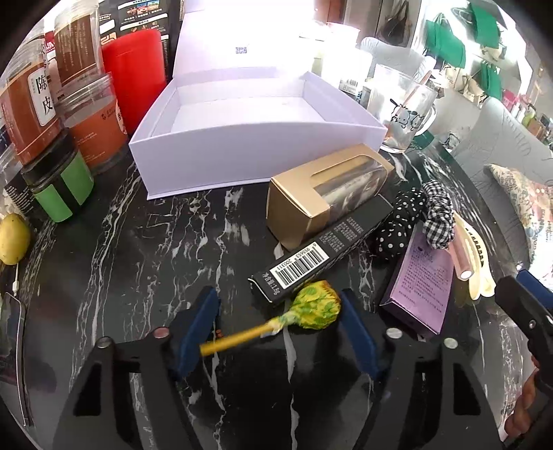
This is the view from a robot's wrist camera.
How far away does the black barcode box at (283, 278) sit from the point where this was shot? 0.106 m from the camera.
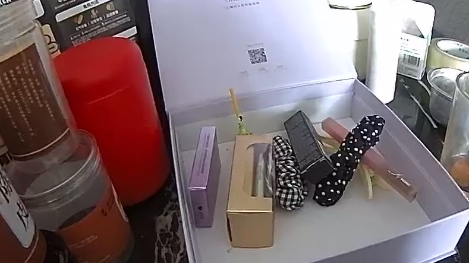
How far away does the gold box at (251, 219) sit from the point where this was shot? 0.283 m from the camera.
